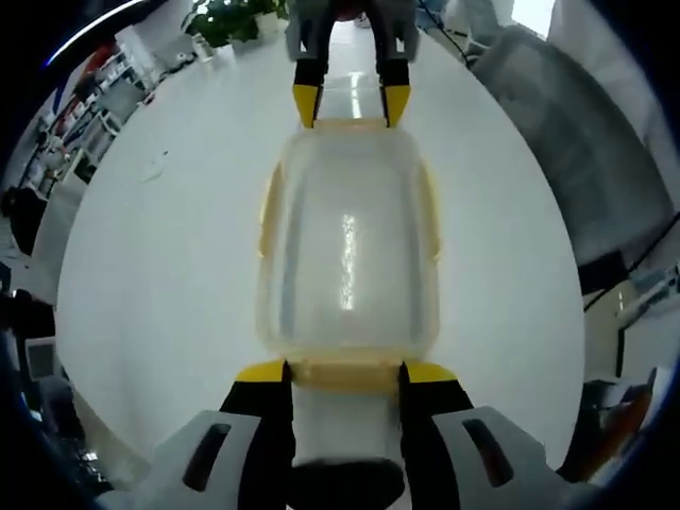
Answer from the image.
Operator: Tell me how far into the scene the white table near (x=159, y=266) sits, measured from the camera. Reply in plain English.
Robot: The camera is 20.2 cm from the white table near (x=159, y=266).
Operator: Let me know the depth of the spot at (x=488, y=251). Reply in plain English.
Robot: Approximately 17.8 cm.
Operator: Taking depth into account, what's the distance between the spot at (x=269, y=131) and the white table near (x=159, y=266)? Reply in plain English.
Robot: Just about 22.0 cm.
Operator: Need depth of the spot at (x=269, y=131) from the camera. Reply in plain English.
Robot: The spot at (x=269, y=131) sits about 25.3 cm away.
Operator: How far off is the spot at (x=322, y=192) from whoever took this picture? Reply in plain English.
Robot: Its depth is about 19.0 cm.
Operator: How far back from the lens is the spot at (x=202, y=174)? Reply in plain English.
Robot: 24.0 cm, roughly.
Operator: What's the additional depth of the spot at (x=244, y=194) compared with the spot at (x=202, y=292)? Reply in plain English.
Robot: The gap is 3.2 cm.
